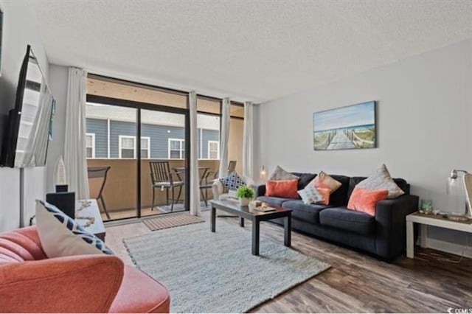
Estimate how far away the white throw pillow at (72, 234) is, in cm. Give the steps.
Endpoints: (36, 200), (114, 254)
True span ≈ 45.3 cm
Span in the image = sqrt((114 - 36)^2 + (254 - 200)^2) = 95 px
Focal length ≈ 240 px
Distance = focal length * true span / span in the image = 240 * 45.3 / 95 = 114.4 cm
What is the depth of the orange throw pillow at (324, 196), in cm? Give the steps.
Endpoints: (323, 187), (323, 204)
True span ≈ 25.0 cm
Span in the image = 204 - 187 = 17 px
Distance = focal length * true span / span in the image = 240 * 25.0 / 17 = 352.9 cm
